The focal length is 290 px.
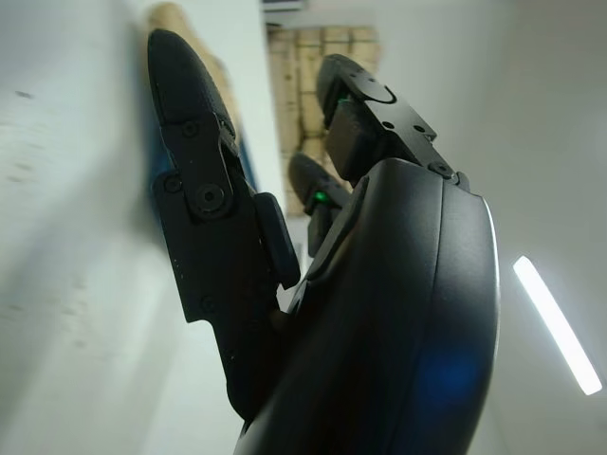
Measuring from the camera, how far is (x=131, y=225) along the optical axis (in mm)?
149

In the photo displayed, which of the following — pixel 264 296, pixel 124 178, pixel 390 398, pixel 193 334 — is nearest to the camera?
pixel 390 398

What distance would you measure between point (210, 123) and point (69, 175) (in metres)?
0.076

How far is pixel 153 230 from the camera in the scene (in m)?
0.167

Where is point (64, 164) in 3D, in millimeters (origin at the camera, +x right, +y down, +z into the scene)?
(-90, -23, 111)

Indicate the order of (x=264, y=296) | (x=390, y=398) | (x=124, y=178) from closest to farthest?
1. (x=390, y=398)
2. (x=264, y=296)
3. (x=124, y=178)

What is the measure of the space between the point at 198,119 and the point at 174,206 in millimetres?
24

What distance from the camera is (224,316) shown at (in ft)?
0.233

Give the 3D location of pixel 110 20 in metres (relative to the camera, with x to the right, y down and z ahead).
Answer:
(-0.087, -0.096, 0.133)

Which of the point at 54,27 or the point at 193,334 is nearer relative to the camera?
the point at 54,27

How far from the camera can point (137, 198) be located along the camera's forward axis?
6.05 inches

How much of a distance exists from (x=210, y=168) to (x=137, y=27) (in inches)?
5.38

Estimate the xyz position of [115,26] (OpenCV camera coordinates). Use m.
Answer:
(-0.087, -0.096, 0.136)

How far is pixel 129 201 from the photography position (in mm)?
148

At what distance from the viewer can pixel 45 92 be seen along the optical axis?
0.333ft

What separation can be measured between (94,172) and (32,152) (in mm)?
28

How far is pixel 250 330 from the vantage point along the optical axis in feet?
0.232

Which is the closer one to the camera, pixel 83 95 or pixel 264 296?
pixel 264 296

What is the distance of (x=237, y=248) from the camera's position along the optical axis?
0.074 metres

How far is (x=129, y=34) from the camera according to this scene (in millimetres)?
146

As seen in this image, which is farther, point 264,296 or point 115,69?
point 115,69
